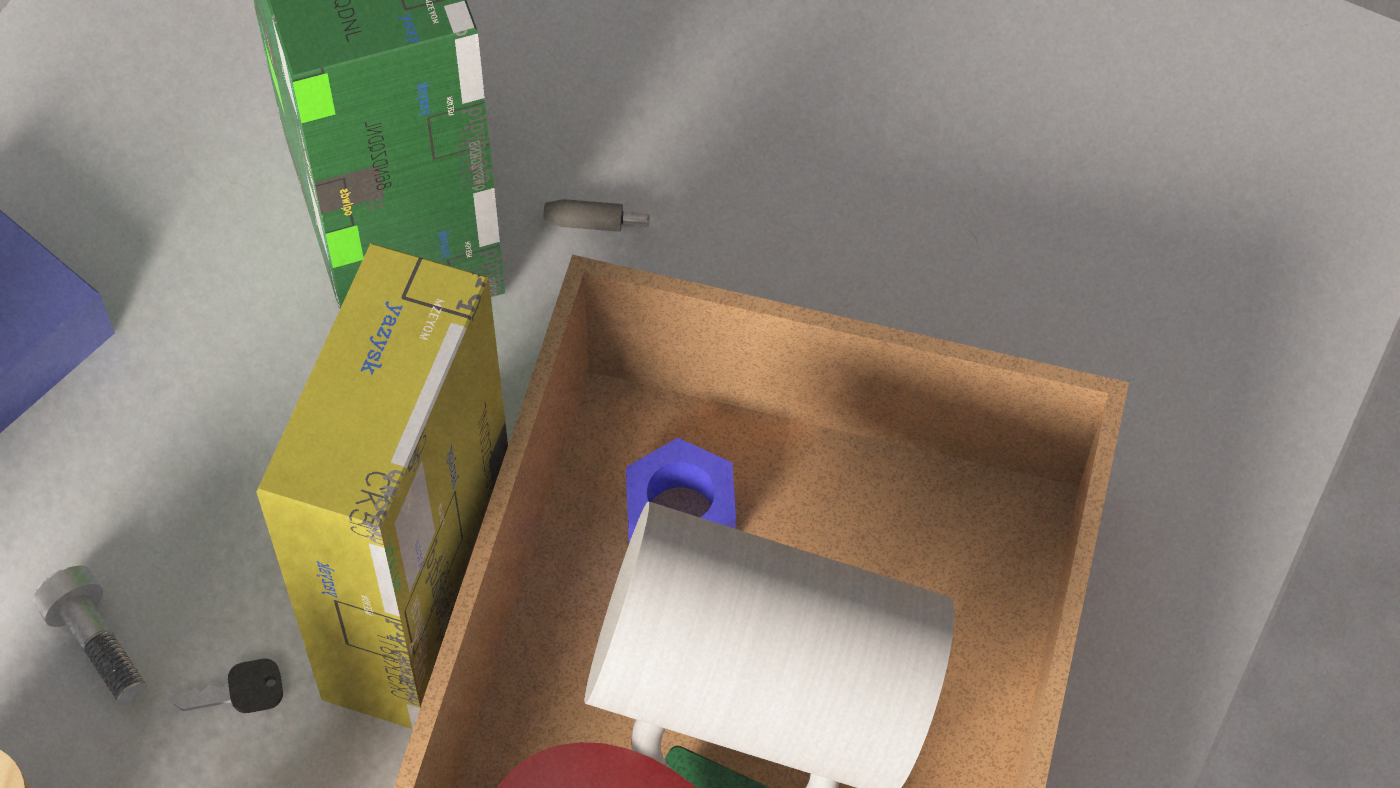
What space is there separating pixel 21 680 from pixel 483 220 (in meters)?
0.233

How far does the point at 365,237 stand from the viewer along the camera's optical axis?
92.4 centimetres

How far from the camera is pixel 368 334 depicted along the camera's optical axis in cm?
78.8

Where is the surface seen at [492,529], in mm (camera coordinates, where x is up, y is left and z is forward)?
(-45, 69, 858)

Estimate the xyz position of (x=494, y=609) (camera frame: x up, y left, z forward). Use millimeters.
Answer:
(-74, 71, 886)

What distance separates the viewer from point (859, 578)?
2.660ft

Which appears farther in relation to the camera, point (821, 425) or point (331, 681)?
point (821, 425)

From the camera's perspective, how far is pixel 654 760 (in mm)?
834

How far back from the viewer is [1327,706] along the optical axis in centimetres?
172.0

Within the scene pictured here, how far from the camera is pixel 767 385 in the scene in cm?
94.3

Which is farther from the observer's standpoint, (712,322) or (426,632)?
(712,322)

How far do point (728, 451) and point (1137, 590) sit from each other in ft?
0.518

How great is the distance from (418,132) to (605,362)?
12.8cm

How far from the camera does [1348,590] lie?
5.776 ft

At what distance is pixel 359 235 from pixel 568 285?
0.262 feet

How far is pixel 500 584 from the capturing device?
2.906 ft

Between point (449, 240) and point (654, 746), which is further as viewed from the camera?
point (449, 240)
